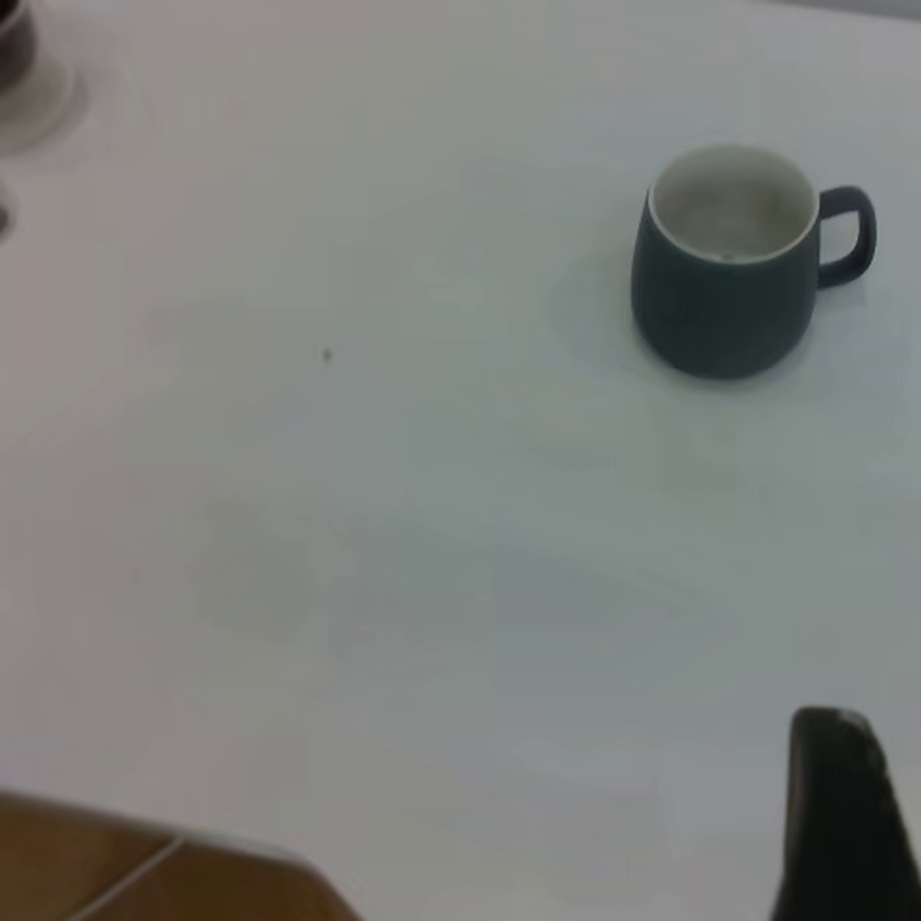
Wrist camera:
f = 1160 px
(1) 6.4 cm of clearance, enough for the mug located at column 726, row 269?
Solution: no
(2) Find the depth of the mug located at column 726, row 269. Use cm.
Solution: approx. 51.5 cm
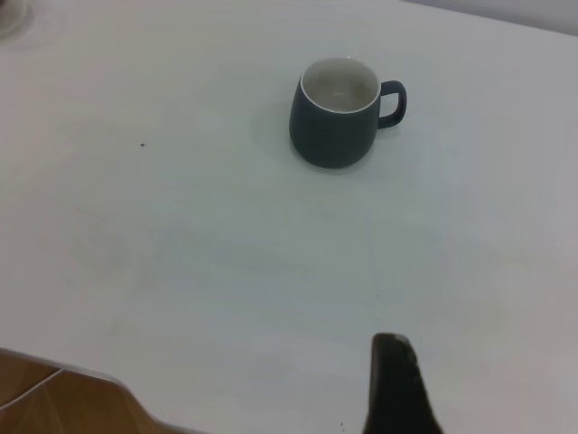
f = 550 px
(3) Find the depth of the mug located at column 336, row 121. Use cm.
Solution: approx. 51.7 cm
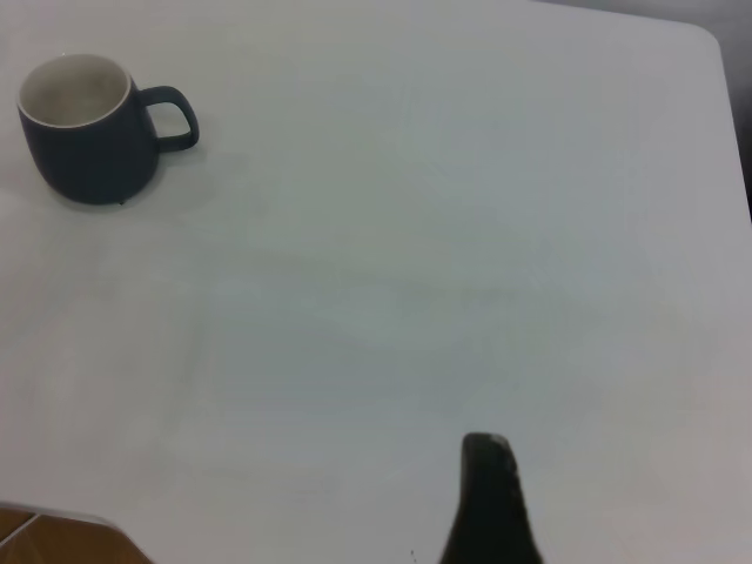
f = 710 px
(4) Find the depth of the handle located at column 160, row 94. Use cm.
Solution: approx. 53.5 cm
